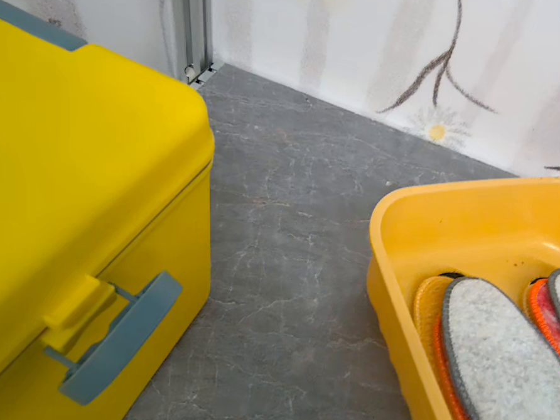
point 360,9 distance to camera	44.9 cm.
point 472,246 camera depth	34.7 cm.
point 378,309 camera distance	28.4 cm.
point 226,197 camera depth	37.7 cm.
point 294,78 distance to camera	52.4 cm.
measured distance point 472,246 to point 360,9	26.4 cm.
